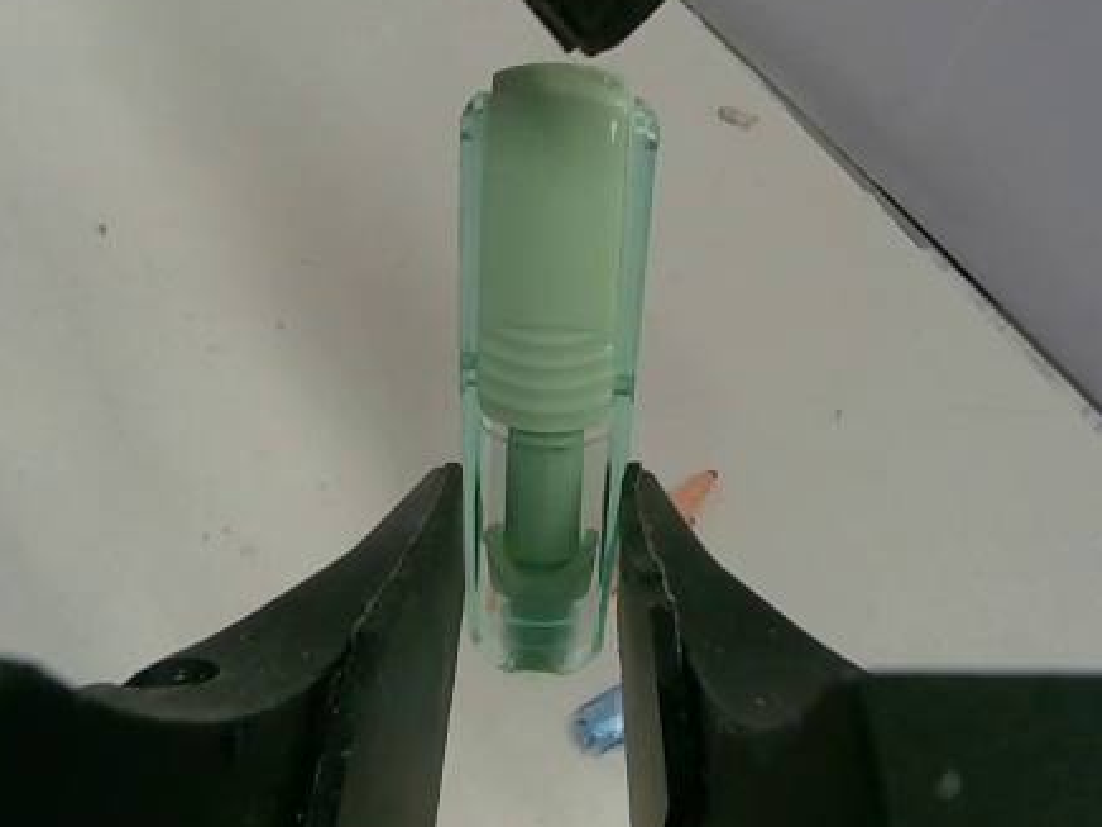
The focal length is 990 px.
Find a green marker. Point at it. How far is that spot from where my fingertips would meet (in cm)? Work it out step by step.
Where the fingertips would meet: pixel (542, 494), depth ≈ 14.9 cm
Green marker: pixel (559, 142), depth ≈ 12.6 cm
Ahead = object depth − fingertip depth = 12.6 − 14.9 = -2.3 cm
Right of the fingertips ≈ 0.3 cm
Down from the fingertips ≈ -4.7 cm
Distance = √(ahead² + right² + down²) = √((-2.3)² + 0.3² + (-4.7)²) = 5.2 cm
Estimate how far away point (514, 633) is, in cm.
14.5
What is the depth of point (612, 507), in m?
0.141
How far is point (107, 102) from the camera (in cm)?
55.8
